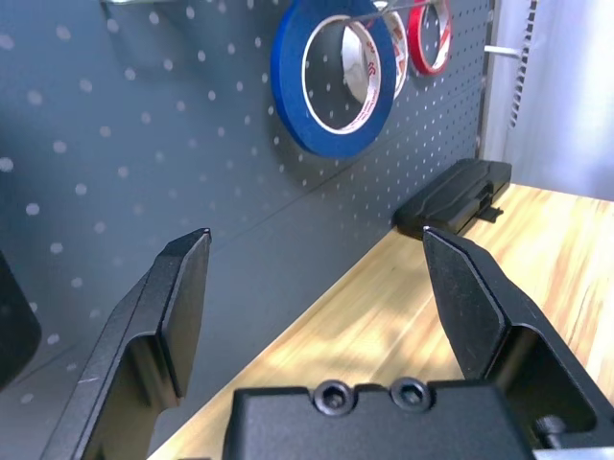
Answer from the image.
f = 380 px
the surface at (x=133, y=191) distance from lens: 0.228 m
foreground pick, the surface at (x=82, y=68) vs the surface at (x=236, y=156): the surface at (x=82, y=68)
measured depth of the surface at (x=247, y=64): 0.270 m
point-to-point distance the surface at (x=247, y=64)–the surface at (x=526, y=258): 0.417 m
